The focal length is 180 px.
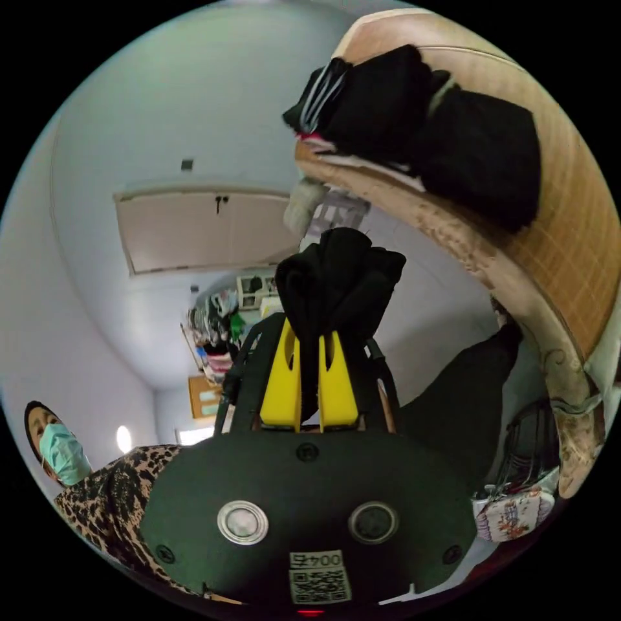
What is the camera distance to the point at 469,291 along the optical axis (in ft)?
2.852

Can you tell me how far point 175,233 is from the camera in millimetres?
1596

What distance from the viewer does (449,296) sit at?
3.273ft

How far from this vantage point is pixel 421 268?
44.82 inches

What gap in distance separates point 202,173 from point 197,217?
19.54 inches

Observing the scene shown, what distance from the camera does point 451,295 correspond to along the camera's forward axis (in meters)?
0.984

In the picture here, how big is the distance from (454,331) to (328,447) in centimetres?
135.6

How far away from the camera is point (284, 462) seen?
42 millimetres

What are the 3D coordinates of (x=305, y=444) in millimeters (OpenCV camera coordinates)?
(-1, 38, 47)

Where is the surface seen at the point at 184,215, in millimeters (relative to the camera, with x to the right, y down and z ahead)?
(-1374, -1117, 1511)

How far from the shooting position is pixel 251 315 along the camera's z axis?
7.648 feet

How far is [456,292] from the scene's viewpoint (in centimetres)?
95.1

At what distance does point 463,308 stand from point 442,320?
0.569 ft

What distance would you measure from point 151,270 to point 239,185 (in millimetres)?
1515

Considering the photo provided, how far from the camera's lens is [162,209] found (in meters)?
1.336

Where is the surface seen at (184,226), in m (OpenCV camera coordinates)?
(-1.407, -1.028, 1.586)

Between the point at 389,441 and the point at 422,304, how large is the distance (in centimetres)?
139.7
